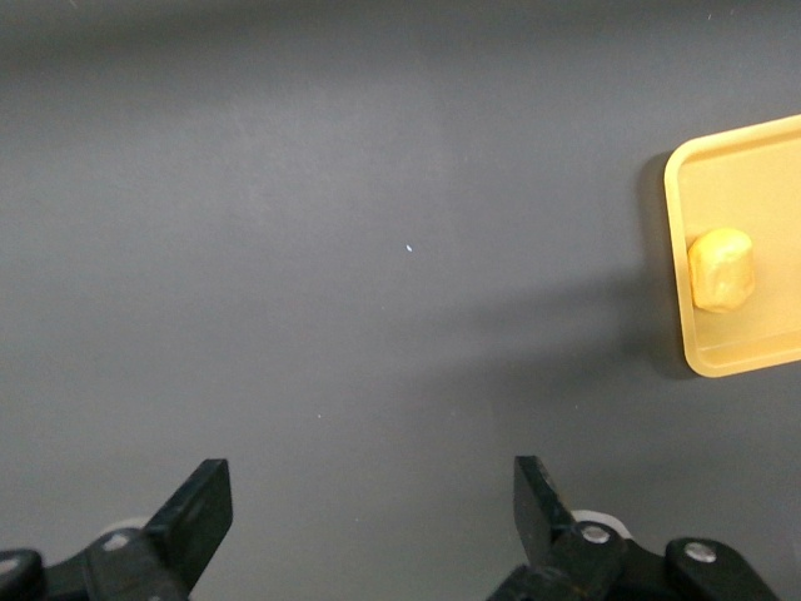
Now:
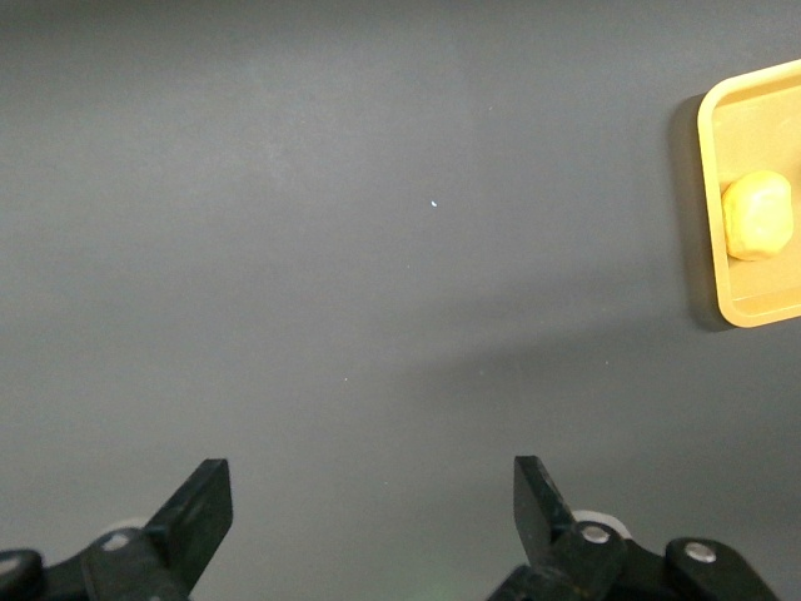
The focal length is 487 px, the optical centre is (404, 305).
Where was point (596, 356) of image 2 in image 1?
[565, 399]
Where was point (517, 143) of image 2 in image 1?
[491, 192]
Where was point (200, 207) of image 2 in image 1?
[181, 244]
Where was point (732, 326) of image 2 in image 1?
[697, 375]
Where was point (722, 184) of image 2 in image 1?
[688, 238]
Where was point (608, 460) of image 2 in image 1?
[576, 501]
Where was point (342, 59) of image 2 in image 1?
[322, 107]
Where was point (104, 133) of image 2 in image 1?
[89, 170]
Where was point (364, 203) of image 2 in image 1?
[341, 245]
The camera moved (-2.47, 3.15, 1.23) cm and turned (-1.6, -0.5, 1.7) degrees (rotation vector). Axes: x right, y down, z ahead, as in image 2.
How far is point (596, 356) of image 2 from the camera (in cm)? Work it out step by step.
In image 1: (565, 399)
Lens distortion: small
Without the rotation = (565, 399) rotated by (1.6, 0.5, -1.7) degrees = (571, 380)
Disparity in x = 571 - 596 = -25 px
Pixels from centre = 571 - 404 = 167 px
Depth = (focal length * move right - pixels from centre * move ahead) / disparity = (487 * (-2.47) - 167 * 1.23) / (-25) = (-1202.89 - 205.41) / (-25) = -1408.3 / (-25) = 56.3 cm
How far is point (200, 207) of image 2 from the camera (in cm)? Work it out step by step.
In image 1: (181, 244)
Lens distortion: small
Without the rotation = (181, 244) rotated by (1.6, 0.5, -1.7) degrees = (183, 237)
Disparity in y = 237 - 207 = 30 px
Pixels from centre = 237 - 305 = -68 px
Depth = (focal length * move down - pixels from centre * move ahead) / disparity = (487 * 3.15 - (-68) * 1.23) / 30 = (1534.05 - (-83.64)) / 30 = 1617.69 / 30 = 53.9 cm
